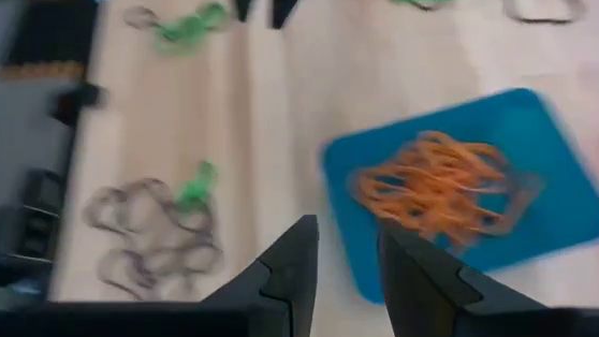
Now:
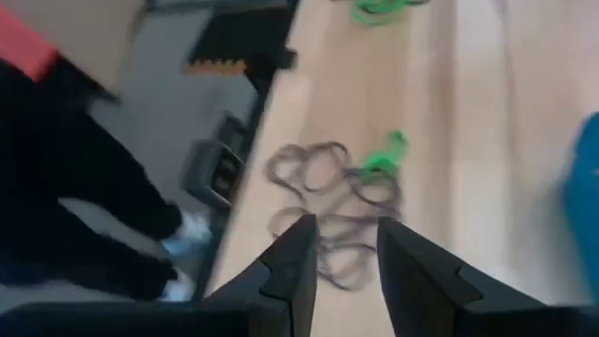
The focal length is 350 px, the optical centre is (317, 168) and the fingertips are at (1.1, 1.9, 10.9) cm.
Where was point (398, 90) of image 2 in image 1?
[204, 120]
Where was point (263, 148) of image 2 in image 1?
[81, 193]
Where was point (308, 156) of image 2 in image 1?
[126, 196]
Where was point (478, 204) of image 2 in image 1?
[276, 218]
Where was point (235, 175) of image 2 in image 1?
[49, 232]
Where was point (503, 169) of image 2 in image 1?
[294, 184]
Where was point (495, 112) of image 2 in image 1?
[285, 132]
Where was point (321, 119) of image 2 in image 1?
[136, 156]
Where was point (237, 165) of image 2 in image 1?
[50, 221]
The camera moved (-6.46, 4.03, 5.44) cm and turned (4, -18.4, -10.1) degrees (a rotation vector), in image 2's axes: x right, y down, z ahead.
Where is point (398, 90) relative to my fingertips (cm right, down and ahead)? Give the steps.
Same point in image 1: (204, 120)
Lens distortion: small
With the camera's turn undone = (204, 120) rotated by (-4, 18.4, 10.1) degrees = (327, 138)
Parallax in x = 327 - 398 = -71 px
Pixels from centre = 327 - 317 = 10 px
Depth = (focal length × move right - pixels from centre × move ahead) / parallax = (350 × (-6.46) - 10 × 5.44) / (-71) = (-2261 - 54.4) / (-71) = -2315.4 / (-71) = 32.6 cm
Right of the camera = (x - centre x) × depth / focal length = (398 - 317) × 32.6 / 350 = 7.5 cm
Down from the camera = (y - centre y) × depth / focal length = (90 - 168) × 32.6 / 350 = -7.3 cm
From the fingertips = (right, down, depth) - fingertips = (7.5, -7.3, 32.6) - (1.1, 1.9, 10.9) = (6.4, -9.2, 21.7) cm
Between the fingers? no
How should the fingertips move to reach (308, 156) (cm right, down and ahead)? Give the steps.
Same point in image 1: (126, 196)
Lens distortion: small
With the camera's turn undone = (126, 196) rotated by (-4, 18.4, 10.1) degrees = (249, 195)
Parallax in x = 249 - 308 = -59 px
Pixels from centre = 249 - 317 = -68 px
Depth = (focal length × move right - pixels from centre × move ahead) / parallax = (350 × (-6.46) - (-68) × 5.44) / (-59) = (-2261 - (-369.92)) / (-59) = -1891.08 / (-59) = 32.1 cm
Right of the camera = (x - centre x) × depth / focal length = (308 - 317) × 32.1 / 350 = -0.8 cm
Down from the camera = (y - centre y) × depth / focal length = (156 - 168) × 32.1 / 350 = -1.1 cm
From the fingertips = (right, down, depth) - fingertips = (-0.8, -1.1, 32.1) - (1.1, 1.9, 10.9) = (-1.9, -3.0, 21.2) cm
Between the fingers? no
